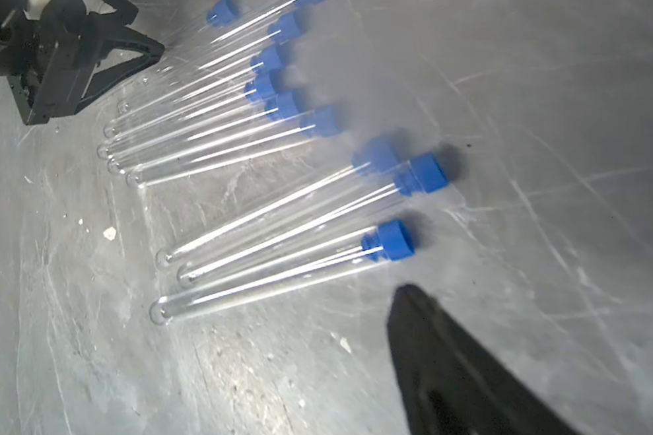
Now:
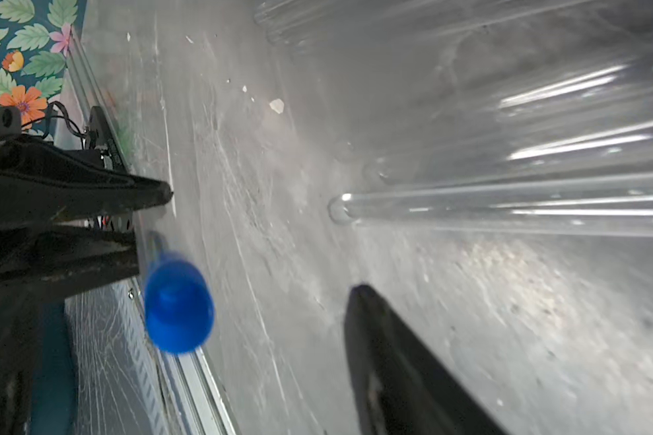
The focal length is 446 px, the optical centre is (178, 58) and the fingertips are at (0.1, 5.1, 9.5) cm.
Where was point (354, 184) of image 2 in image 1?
[169, 288]
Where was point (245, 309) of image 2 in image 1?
out of view
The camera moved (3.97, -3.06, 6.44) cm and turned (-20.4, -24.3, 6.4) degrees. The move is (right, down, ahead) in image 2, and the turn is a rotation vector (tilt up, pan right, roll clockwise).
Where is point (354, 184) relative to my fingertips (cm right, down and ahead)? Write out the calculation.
In image 1: (169, 288)
Lens distortion: small, but non-square pixels can throw off triangulation
Estimated depth ≈ 21.3 cm
Right of the camera ≈ 8.4 cm
Down from the camera ≈ 5.6 cm
From the fingertips = (right, down, depth) - fingertips = (8.4, 5.6, 21.3) - (0.1, 5.1, 9.5) = (8.3, 0.5, 11.8) cm
Between the fingers? no
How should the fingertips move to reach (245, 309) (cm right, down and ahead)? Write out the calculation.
In image 1: out of view, so can't triangulate
Estimated depth ≈ 28.6 cm
Right of the camera ≈ 4.3 cm
Down from the camera ≈ 15.1 cm
From the fingertips = (right, down, depth) - fingertips = (4.3, 15.1, 28.6) - (0.1, 5.1, 9.5) = (4.2, 10.0, 19.1) cm
Between the fingers? no
